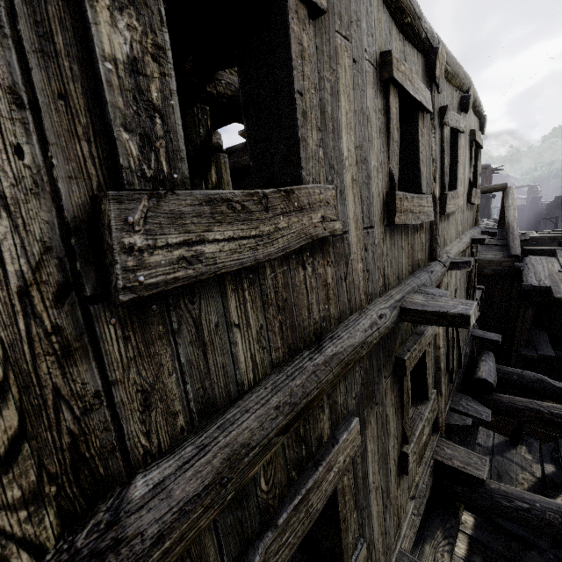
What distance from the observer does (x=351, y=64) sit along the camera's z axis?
196 cm

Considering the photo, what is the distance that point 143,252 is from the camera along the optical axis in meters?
0.83

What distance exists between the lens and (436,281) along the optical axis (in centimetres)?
354

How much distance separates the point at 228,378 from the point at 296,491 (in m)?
0.87

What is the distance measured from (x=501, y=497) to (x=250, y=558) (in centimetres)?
424

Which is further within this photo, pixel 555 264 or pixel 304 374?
pixel 555 264

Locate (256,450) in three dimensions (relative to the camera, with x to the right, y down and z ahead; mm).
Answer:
(-95, 668, 1110)

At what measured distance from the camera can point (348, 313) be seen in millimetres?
2020

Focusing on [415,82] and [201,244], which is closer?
[201,244]

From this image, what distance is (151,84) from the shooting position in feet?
2.86

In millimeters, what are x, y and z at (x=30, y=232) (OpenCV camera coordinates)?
(-620, -121, 695)

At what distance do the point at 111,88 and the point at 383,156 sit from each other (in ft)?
7.34

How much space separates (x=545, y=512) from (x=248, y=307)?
4856mm

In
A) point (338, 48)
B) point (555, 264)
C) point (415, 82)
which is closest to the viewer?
point (338, 48)

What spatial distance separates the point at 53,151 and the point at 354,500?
8.68 ft

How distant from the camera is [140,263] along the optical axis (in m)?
0.82

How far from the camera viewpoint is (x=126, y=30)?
81 cm

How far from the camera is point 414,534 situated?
3.34 metres

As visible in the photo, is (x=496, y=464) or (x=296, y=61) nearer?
(x=296, y=61)

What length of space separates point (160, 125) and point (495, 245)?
16437mm

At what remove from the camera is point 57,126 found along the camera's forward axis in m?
0.73

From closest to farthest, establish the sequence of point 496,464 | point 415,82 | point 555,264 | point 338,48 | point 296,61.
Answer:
point 296,61
point 338,48
point 415,82
point 496,464
point 555,264

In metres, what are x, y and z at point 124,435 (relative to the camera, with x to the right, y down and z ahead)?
(-0.49, 0.48, 0.88)
